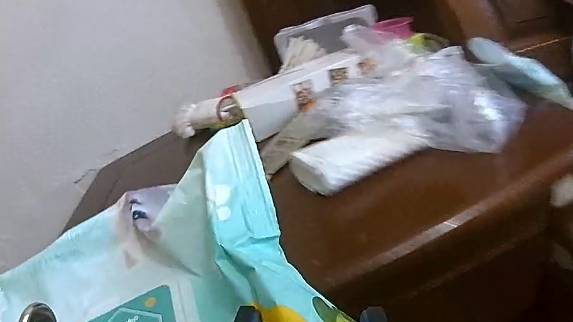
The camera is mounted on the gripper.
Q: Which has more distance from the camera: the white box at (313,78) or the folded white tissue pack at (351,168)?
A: The white box.
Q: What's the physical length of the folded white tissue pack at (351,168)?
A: 0.076 metres.
